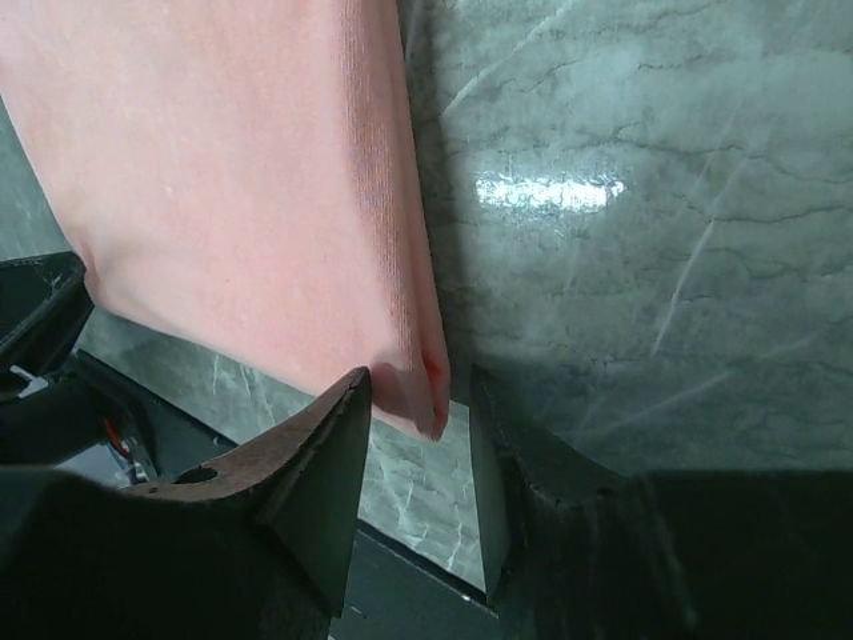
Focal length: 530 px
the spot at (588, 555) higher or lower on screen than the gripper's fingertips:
lower
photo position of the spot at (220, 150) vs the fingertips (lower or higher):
higher
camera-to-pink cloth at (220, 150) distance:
16 cm
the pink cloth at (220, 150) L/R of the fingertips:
left
